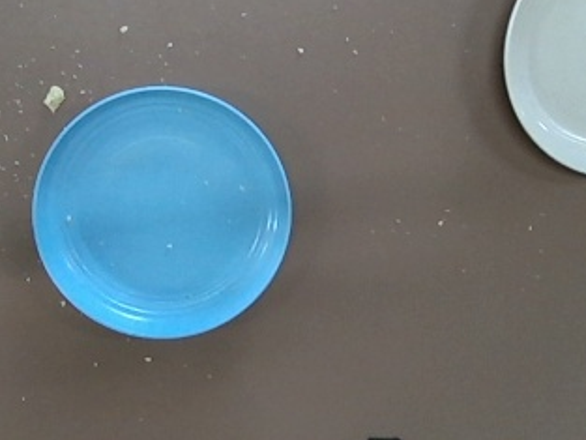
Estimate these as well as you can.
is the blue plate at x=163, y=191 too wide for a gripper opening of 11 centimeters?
Yes.
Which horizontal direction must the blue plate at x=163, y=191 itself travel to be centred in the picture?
right
